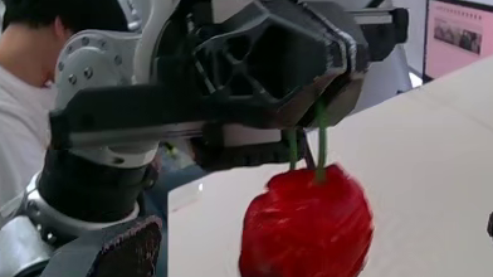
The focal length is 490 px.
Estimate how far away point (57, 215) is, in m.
0.291
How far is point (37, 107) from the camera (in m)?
0.924
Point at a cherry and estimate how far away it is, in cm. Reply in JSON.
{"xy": [307, 232], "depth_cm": 11.4}
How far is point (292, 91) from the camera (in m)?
0.096
